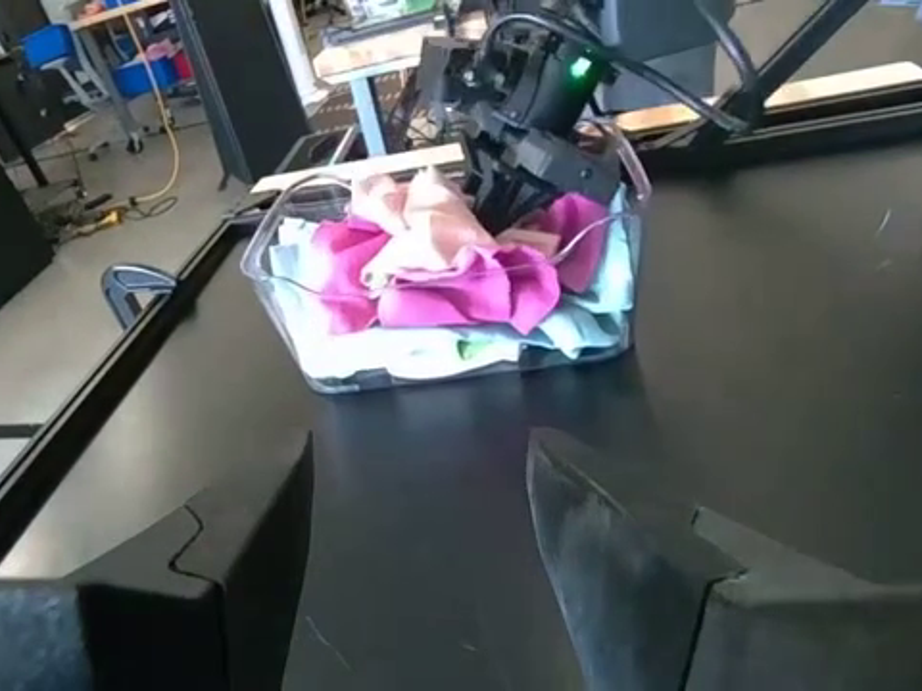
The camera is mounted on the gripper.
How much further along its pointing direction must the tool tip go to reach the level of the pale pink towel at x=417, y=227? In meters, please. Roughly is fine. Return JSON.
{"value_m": 0.28}
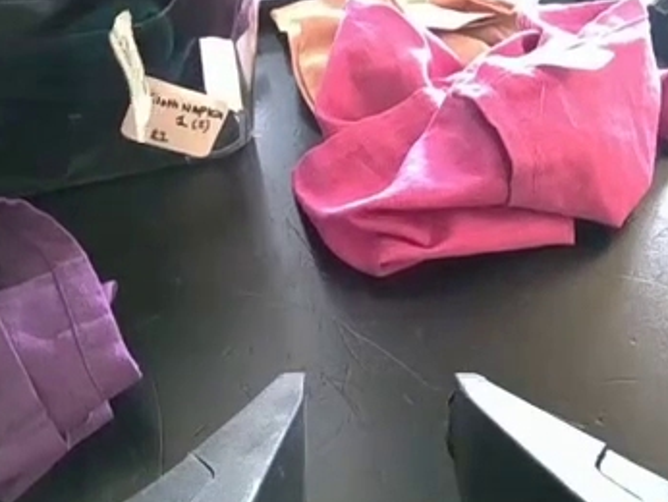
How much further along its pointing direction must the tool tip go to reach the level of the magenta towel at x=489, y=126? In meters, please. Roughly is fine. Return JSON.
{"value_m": 0.19}
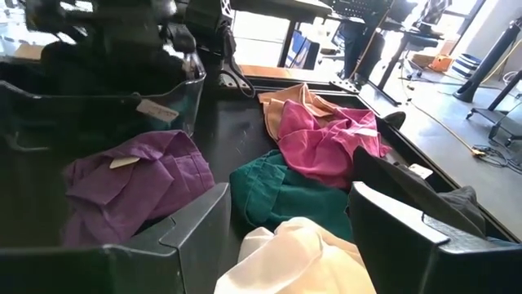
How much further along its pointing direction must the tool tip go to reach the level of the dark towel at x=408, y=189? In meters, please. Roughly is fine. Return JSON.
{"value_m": 0.17}
